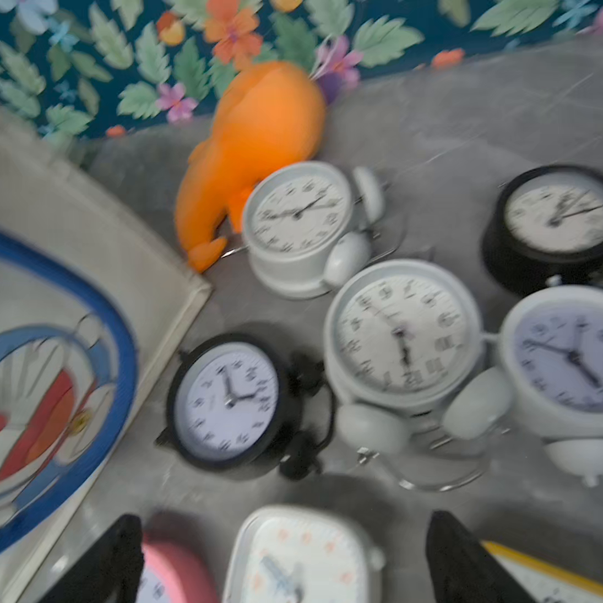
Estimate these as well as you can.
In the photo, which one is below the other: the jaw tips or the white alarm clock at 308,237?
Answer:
the jaw tips
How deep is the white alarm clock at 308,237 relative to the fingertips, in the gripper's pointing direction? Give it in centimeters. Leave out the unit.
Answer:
23.3
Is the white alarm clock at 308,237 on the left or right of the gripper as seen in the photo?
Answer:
right
